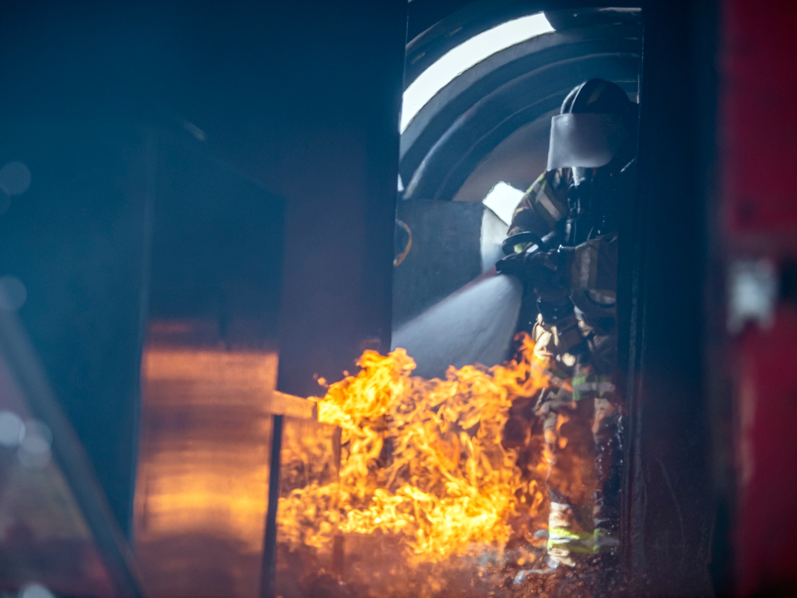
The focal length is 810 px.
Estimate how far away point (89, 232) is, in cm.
152.4
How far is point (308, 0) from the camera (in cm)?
233.7
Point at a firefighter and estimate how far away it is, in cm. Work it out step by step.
Location: (576, 309)
Endpoints: (572, 564), (583, 83)
Size in pixels = √((583 − 572)² + (564 − 83)²) = 481 px
Physical size ≈ 185.0 cm
Depth = focal length × physical size / size in pixels = 810 × 185.0 / 481 = 311.5 cm
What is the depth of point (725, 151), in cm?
148.8
